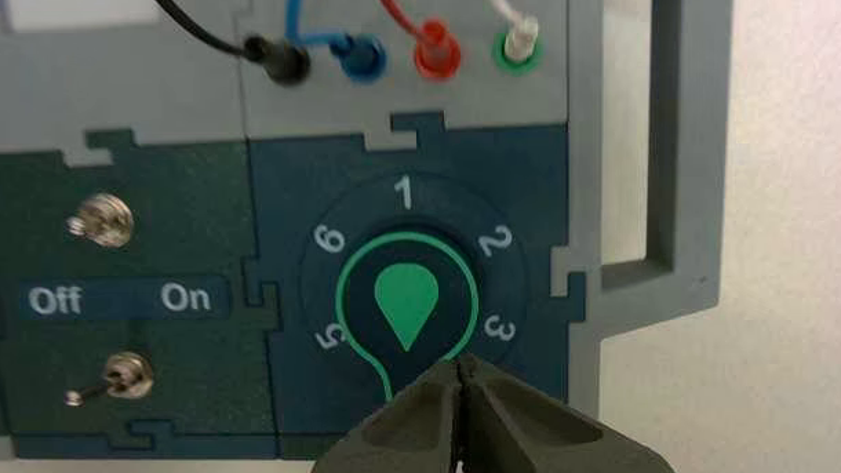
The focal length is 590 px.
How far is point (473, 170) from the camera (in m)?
0.181
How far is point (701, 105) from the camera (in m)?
0.174
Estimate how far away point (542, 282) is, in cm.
18.6
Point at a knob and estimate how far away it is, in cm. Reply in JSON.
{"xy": [407, 299], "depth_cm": 16.8}
